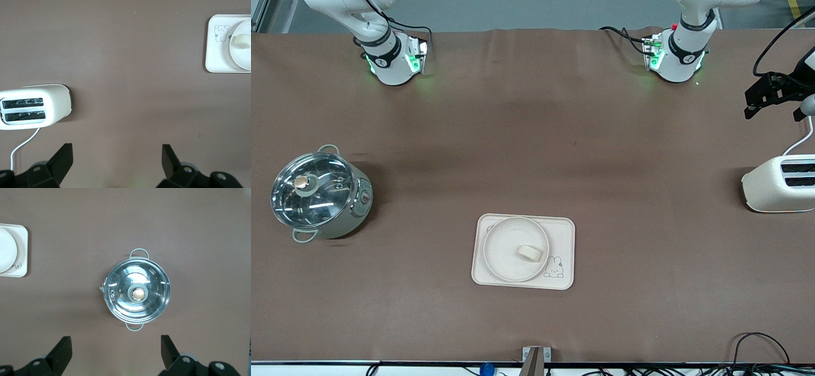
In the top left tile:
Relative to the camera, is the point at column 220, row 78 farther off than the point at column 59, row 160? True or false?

True

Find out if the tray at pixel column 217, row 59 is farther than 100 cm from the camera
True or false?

False

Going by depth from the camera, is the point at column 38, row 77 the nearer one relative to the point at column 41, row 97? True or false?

False

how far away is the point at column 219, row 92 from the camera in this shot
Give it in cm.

Approximately 63.2 cm

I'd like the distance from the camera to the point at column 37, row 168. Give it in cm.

Approximately 10.6 cm

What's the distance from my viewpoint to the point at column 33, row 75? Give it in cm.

Approximately 61.5 cm

